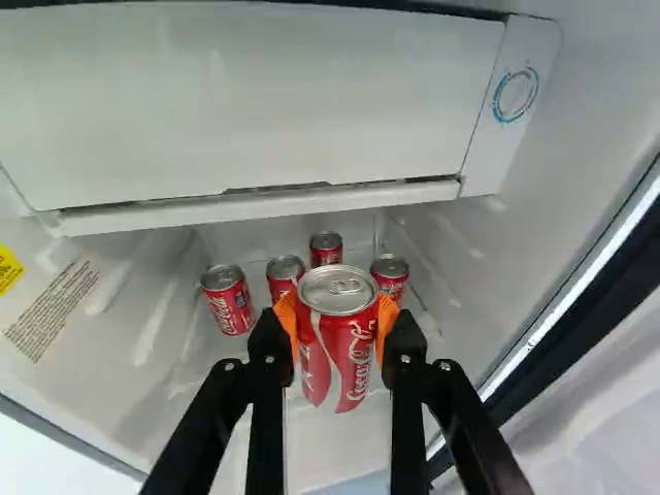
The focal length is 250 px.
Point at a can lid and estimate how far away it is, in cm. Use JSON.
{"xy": [333, 289], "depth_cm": 16.1}
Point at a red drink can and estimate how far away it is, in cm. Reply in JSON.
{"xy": [326, 244], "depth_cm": 40.8}
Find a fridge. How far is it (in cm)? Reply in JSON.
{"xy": [472, 139], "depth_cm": 20.8}
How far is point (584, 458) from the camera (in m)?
0.173
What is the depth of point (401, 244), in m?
0.478
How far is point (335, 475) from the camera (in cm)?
54.4
